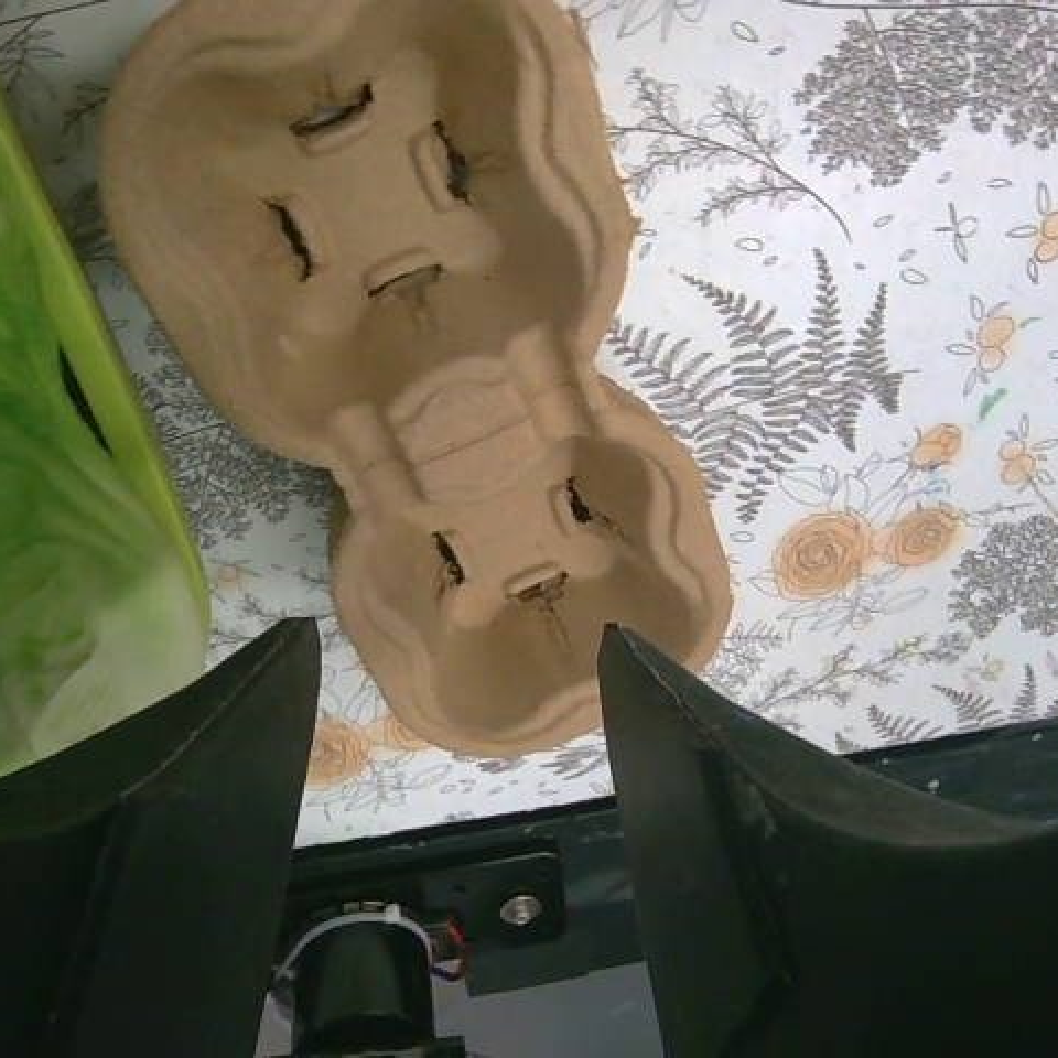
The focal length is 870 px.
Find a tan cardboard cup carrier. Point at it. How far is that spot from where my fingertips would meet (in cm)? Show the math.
Where the fingertips would meet: pixel (457, 641), depth ≈ 14.9 cm
Tan cardboard cup carrier: pixel (373, 221), depth ≈ 22.6 cm
Ahead = object depth - fingertip depth = 22.6 - 14.9 = 7.7 cm
Right of the fingertips ≈ -2.3 cm
Down from the fingertips ≈ -10.1 cm
Straight-line distance = √(ahead² + right² + down²) = √(7.7² + (-2.3)² + (-10.1)²) = 12.9 cm
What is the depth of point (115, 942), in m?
0.065
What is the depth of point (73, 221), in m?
0.243
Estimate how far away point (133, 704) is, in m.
0.185
